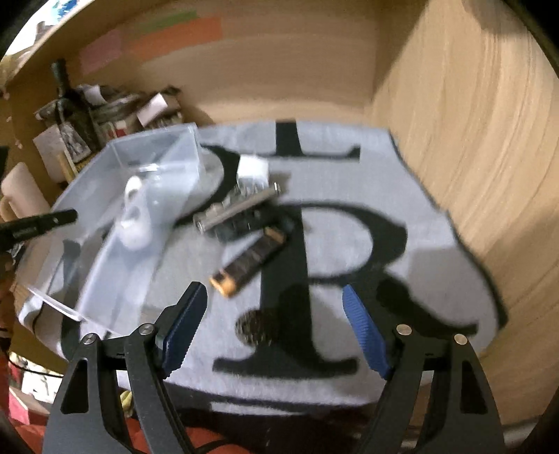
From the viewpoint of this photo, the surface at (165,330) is 7 cm away.
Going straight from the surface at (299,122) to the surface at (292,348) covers 40 cm.
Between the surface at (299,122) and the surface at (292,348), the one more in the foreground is the surface at (292,348).
